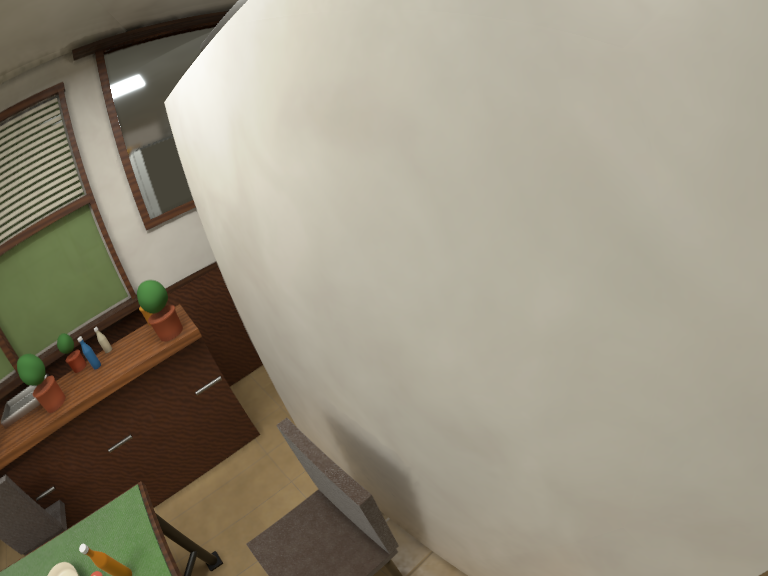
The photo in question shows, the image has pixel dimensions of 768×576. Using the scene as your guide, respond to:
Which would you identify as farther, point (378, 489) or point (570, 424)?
point (378, 489)

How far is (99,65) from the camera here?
148.5 cm

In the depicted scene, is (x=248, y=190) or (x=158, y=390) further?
(x=158, y=390)

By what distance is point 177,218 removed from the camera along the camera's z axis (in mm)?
2260

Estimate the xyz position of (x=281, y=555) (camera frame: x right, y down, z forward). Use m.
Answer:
(-0.415, 1.084, 1.108)

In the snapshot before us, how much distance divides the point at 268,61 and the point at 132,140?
208.6cm

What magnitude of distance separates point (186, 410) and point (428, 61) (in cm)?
227.8

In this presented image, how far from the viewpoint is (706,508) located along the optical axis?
0.289 metres

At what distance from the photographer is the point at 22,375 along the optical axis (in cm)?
114.3

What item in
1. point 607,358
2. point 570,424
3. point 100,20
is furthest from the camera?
point 100,20

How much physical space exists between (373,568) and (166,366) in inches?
61.16

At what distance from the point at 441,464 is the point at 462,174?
0.722 m

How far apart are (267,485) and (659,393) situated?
2274 millimetres

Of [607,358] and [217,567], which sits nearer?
[607,358]

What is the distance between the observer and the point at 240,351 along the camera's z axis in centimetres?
288.9

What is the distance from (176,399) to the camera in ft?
6.059

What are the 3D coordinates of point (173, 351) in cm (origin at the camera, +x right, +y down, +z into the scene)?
(-118.1, 35.6, 172.6)

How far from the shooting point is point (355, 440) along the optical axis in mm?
1254

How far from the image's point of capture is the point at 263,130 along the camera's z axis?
666mm

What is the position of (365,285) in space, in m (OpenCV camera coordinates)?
(-0.035, -0.005, 0.662)

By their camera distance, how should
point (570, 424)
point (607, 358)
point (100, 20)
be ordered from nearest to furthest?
point (607, 358) < point (570, 424) < point (100, 20)

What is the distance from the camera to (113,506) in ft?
3.509

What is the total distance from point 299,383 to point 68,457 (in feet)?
5.431
